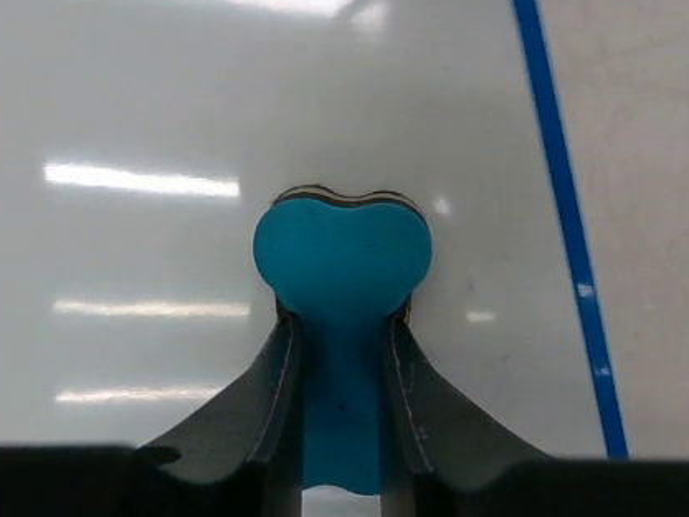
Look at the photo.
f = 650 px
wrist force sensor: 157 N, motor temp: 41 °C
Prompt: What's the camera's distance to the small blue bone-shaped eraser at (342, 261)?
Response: 145 mm

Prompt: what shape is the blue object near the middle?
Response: It's shaped like a bone, with two rounded lobes at the top end and a narrower middle.

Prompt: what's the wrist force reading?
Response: The wrist force sensor reads 157 N.

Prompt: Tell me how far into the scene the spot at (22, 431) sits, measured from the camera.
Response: 248 mm

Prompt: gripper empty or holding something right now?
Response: Holding something

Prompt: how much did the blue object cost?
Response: Can't tell its price from the photo.

